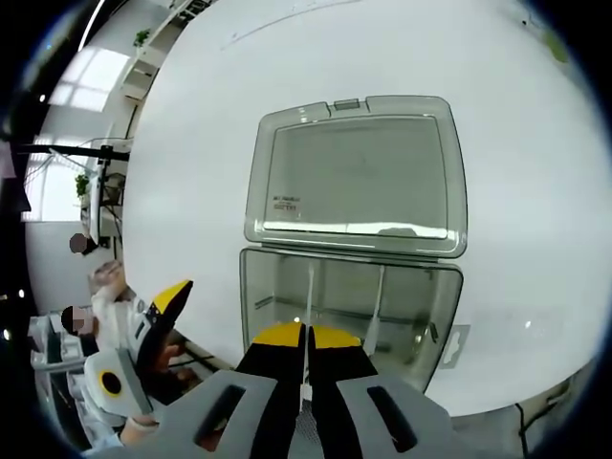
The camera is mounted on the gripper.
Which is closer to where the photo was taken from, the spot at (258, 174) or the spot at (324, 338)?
the spot at (324, 338)

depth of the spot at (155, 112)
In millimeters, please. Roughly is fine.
363 mm

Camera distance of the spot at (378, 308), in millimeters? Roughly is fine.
154 mm

